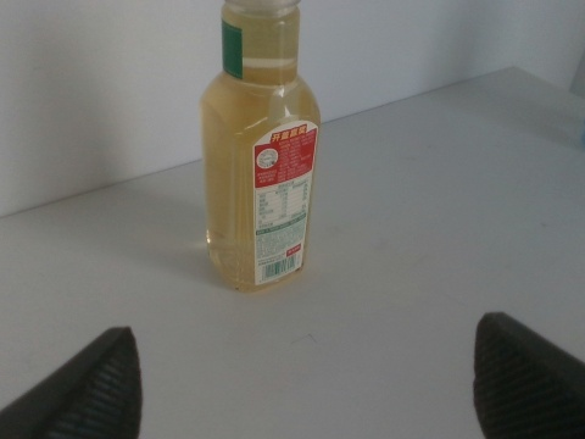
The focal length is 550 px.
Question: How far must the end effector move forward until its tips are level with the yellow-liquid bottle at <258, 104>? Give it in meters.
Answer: 0.194 m

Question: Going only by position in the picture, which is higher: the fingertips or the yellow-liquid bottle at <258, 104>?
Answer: the yellow-liquid bottle at <258, 104>

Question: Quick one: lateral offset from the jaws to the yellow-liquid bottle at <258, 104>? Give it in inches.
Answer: 0.9 in to the left

